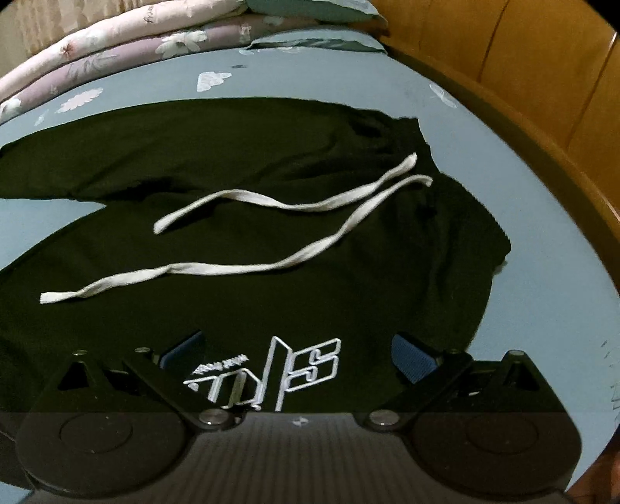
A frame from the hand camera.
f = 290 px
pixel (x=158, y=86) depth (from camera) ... 480 millimetres
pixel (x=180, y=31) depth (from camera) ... 625 millimetres
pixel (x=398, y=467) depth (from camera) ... 41 millimetres
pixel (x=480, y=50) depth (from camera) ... 399 millimetres
